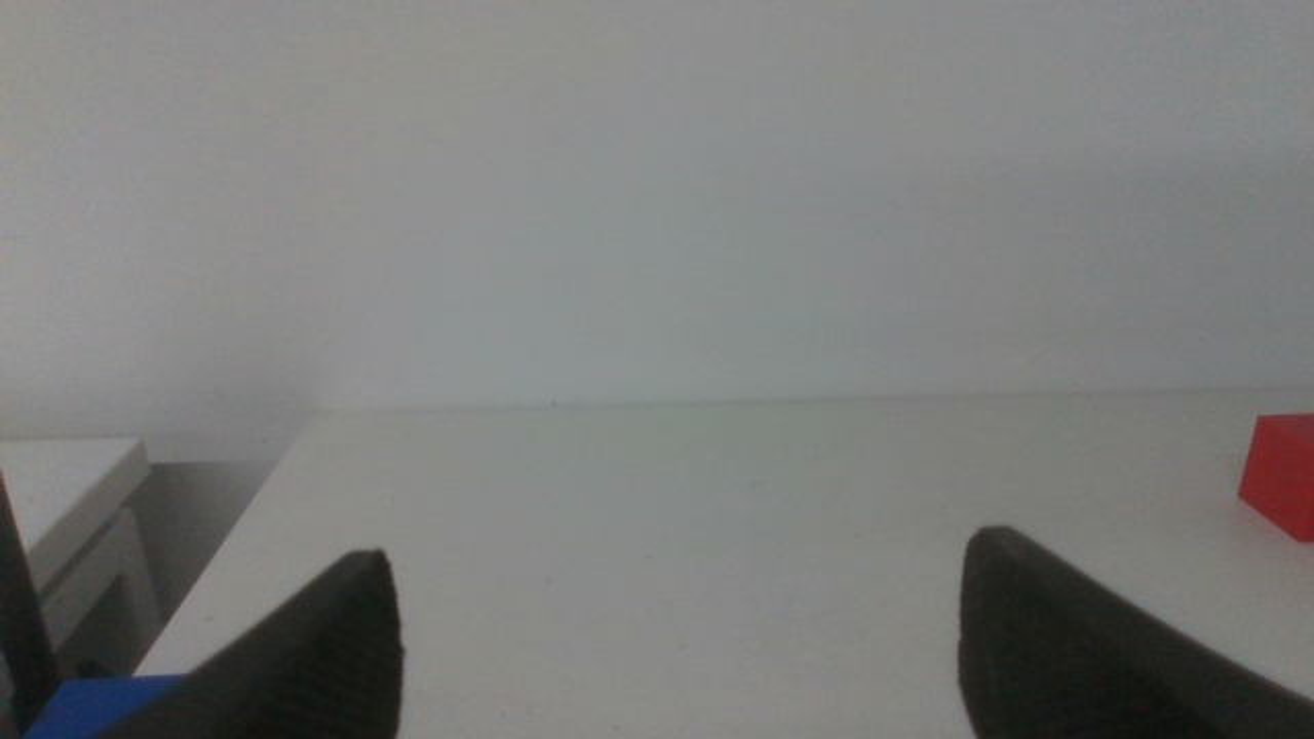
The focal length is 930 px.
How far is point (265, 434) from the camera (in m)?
0.67
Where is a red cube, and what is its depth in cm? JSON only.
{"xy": [1280, 464], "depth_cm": 50.0}
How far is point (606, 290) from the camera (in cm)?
63.0
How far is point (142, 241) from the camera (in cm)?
61.1
